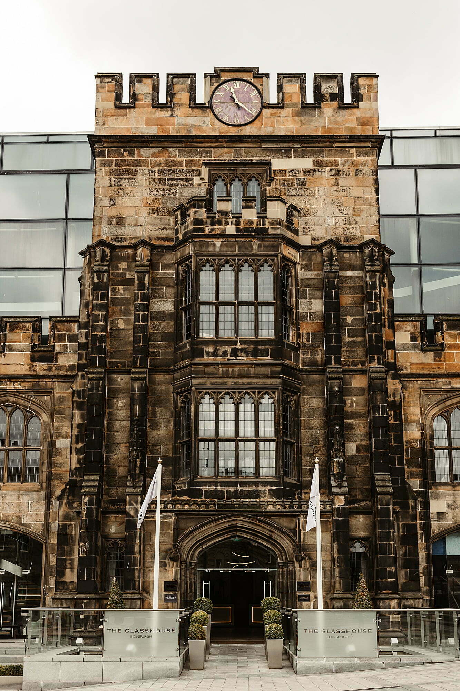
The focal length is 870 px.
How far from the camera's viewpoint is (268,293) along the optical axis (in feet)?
89.2

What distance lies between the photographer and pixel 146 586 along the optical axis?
25250mm

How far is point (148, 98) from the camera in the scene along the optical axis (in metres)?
29.5

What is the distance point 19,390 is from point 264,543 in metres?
9.62

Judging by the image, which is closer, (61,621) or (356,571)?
(61,621)

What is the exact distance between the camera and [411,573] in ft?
84.2

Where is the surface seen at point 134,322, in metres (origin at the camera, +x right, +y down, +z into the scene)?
(-2.99, -0.71, 27.17)

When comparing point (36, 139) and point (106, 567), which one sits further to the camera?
point (36, 139)

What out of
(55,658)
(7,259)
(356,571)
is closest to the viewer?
(55,658)

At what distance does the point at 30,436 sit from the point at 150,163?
9.92 meters

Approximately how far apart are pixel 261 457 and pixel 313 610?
590 centimetres

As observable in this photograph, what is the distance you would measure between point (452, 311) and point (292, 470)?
14403 millimetres

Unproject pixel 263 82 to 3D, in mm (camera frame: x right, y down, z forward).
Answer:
(1157, -9001, 29641)

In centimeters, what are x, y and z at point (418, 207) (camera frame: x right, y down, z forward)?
(832, -606, 3819)

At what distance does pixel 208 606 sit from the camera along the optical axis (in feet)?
78.1

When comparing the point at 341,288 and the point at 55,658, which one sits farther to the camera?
the point at 341,288

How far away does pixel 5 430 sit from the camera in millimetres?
28562

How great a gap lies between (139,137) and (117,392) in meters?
8.63

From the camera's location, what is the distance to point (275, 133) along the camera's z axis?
95.6 ft

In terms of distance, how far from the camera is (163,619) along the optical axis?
2089 cm

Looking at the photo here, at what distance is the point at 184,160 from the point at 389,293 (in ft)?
26.7

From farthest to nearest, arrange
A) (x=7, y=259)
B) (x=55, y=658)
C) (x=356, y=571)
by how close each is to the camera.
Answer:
(x=7, y=259) → (x=356, y=571) → (x=55, y=658)

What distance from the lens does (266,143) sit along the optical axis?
29.1m
